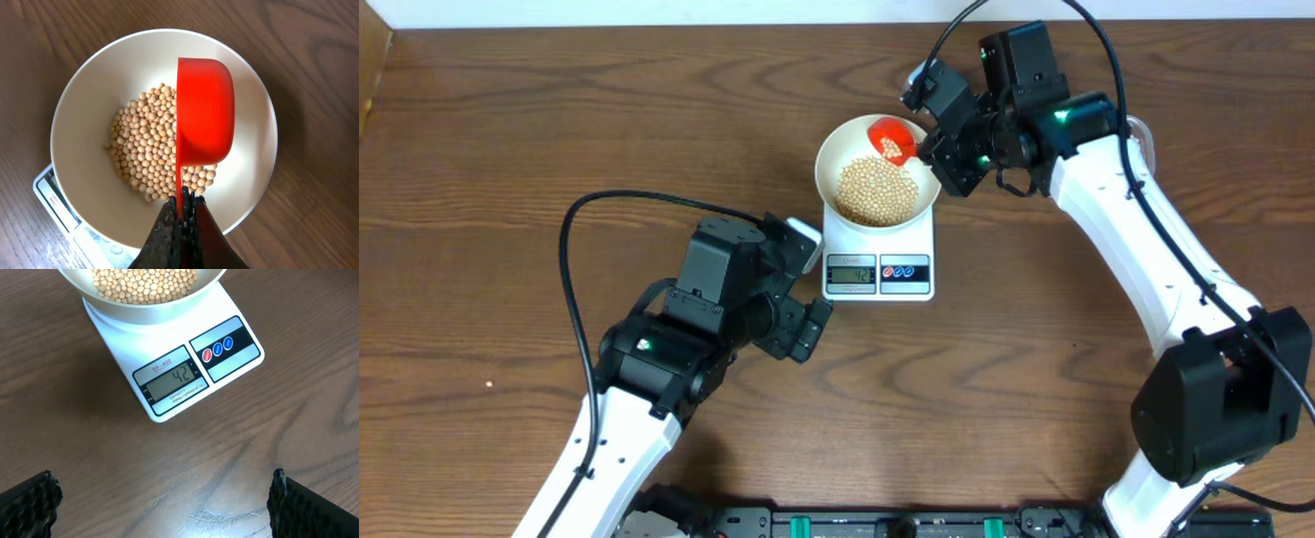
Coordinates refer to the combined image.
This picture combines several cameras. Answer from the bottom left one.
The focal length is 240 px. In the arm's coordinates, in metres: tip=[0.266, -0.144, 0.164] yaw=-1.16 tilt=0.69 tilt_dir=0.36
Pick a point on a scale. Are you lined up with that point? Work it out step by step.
Scale: pixel (171, 362)
Spot straight below the gripper: (158, 472)
Offset right in the image ≈ 0.012 m
Offset up in the image ≈ 0.118 m
Image right, in the arm's axes = (cos(yaw), sin(yaw)) = (cos(-1.16), sin(-1.16)) = (0.399, -0.917)
Image up, in the arm's axes = (-sin(yaw), cos(yaw)) = (0.917, 0.399)
Move = offset right · image right + offset up · image up = 0.012 · (0.399, -0.917) + 0.118 · (0.917, 0.399) = (0.113, 0.036) m
Goal = tip + move = (0.266, -0.144) + (0.113, 0.036) = (0.379, -0.108) m
Length of the move = √(0.113² + 0.036²) = 0.119 m
Lined up (within 0.02 m)? 0.119 ≥ 0.02, so no
